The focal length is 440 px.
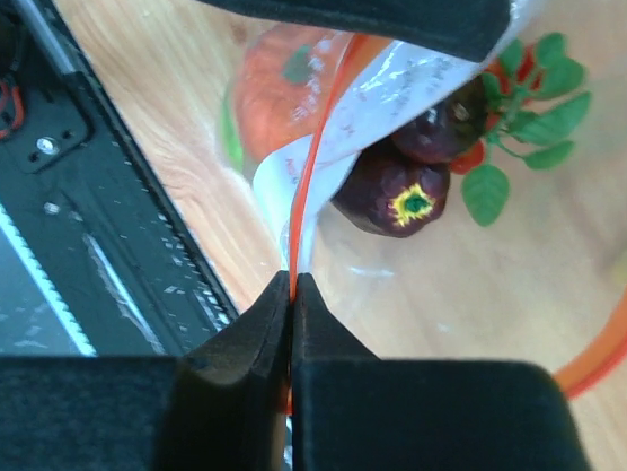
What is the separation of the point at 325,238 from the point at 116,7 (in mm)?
243

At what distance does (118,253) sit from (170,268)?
0.045 m

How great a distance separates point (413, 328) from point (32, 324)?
0.326 m

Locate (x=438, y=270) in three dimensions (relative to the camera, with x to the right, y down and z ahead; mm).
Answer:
(97, 27, 341)

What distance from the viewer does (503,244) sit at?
33.3 centimetres

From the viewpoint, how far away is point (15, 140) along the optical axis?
0.352 m

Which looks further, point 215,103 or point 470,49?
point 215,103

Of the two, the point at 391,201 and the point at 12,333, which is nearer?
the point at 391,201

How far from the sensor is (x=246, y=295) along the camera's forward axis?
1.180 ft

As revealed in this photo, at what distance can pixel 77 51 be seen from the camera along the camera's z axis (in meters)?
0.345

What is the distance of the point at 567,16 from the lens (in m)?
0.303

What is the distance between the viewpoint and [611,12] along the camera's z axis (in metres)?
0.300

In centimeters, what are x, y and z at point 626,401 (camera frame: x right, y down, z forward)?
(24.4, 12.9, 34.1)

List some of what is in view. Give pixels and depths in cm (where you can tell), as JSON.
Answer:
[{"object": "dark purple fruit", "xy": [391, 191], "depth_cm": 24.7}, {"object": "zipper", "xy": [307, 173]}]

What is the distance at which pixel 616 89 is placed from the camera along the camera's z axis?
308mm

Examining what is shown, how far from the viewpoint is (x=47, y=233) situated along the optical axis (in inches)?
14.38

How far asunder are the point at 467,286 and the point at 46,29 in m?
0.390

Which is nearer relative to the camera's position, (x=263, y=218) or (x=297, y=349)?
(x=297, y=349)
